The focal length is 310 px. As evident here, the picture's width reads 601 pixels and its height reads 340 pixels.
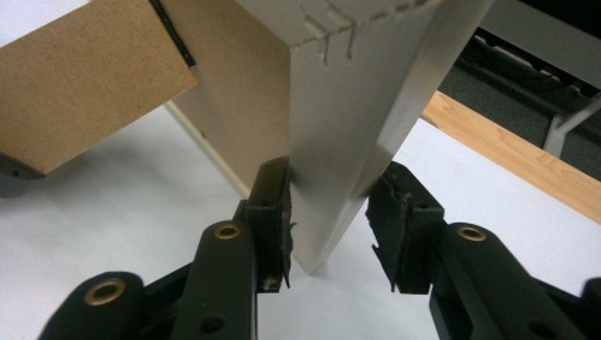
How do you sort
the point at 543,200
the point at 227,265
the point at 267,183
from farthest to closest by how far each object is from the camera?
the point at 543,200 → the point at 267,183 → the point at 227,265

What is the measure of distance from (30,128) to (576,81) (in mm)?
2187

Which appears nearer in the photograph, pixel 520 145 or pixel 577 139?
pixel 520 145

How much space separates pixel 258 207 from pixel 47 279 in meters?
0.180

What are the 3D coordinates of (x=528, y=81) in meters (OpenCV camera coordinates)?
(1.256, -0.486, 1.684)

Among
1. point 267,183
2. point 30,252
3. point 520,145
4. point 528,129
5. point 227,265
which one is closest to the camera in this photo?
point 227,265

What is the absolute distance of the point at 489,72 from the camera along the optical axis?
1667 millimetres

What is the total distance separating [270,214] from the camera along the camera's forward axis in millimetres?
73

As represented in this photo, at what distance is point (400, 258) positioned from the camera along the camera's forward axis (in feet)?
0.257

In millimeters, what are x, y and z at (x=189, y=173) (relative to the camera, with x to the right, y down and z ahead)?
(-84, 3, 235)

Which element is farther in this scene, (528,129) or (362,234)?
(528,129)

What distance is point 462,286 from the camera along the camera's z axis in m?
0.057

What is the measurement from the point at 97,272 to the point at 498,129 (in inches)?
16.98

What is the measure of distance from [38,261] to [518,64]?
2.181 m

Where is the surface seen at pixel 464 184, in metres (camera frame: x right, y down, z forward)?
(0.153, 0.014, 0.285)

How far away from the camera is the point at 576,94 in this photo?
1675 millimetres

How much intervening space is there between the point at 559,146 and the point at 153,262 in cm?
171.4

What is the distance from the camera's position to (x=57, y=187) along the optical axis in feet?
0.683

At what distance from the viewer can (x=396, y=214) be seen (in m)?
0.081

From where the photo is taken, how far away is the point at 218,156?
0.802 feet

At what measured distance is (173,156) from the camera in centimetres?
24.1

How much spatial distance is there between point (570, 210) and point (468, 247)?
324 millimetres

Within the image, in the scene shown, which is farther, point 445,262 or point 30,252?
point 30,252
